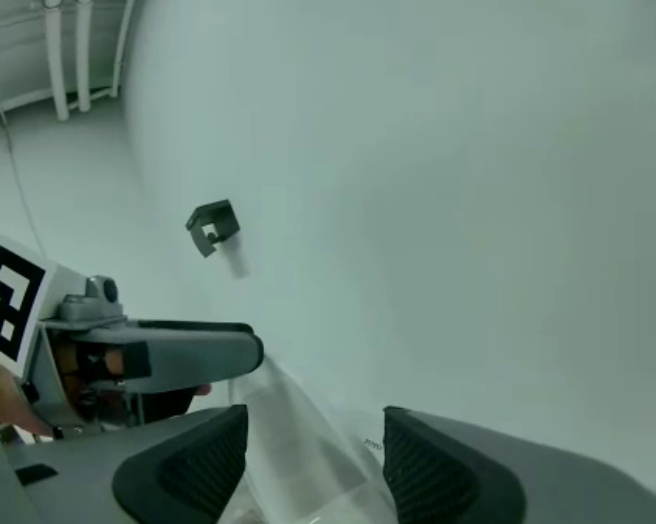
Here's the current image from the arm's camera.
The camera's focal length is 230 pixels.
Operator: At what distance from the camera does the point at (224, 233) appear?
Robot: 69.5 cm
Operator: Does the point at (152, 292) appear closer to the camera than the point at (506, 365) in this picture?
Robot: No
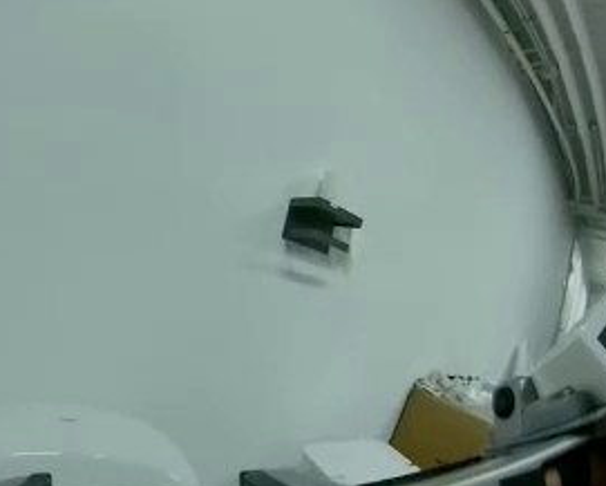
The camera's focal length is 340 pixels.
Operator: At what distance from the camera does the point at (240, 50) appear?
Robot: 76.0 cm
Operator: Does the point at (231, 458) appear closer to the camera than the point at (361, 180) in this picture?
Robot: Yes
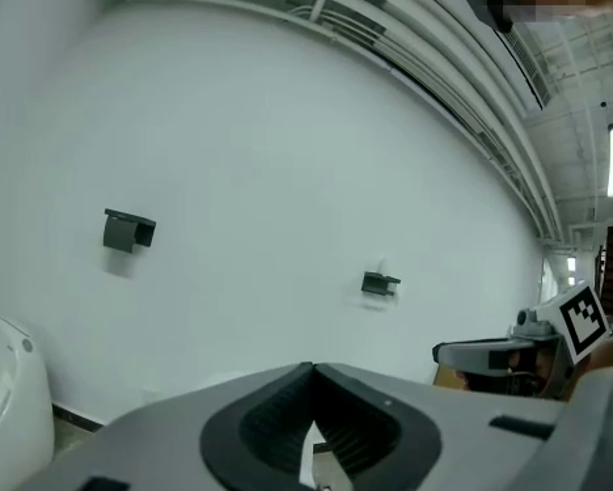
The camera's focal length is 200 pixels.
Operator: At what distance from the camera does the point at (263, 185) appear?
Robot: 84.9 cm
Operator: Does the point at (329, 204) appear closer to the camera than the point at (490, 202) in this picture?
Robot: Yes
